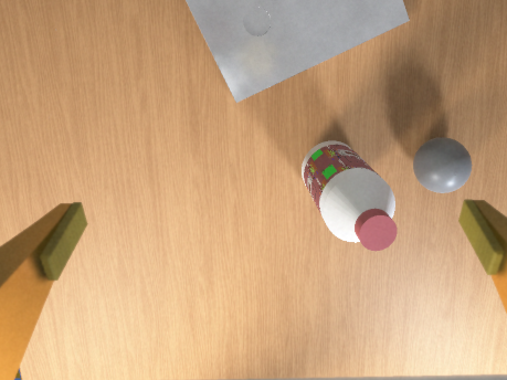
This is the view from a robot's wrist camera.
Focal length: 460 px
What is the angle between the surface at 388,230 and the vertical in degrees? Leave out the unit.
90
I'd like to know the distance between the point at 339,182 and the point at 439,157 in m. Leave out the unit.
0.132
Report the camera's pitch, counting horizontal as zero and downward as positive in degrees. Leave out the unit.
69
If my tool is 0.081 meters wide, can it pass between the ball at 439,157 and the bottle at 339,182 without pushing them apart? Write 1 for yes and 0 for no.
0
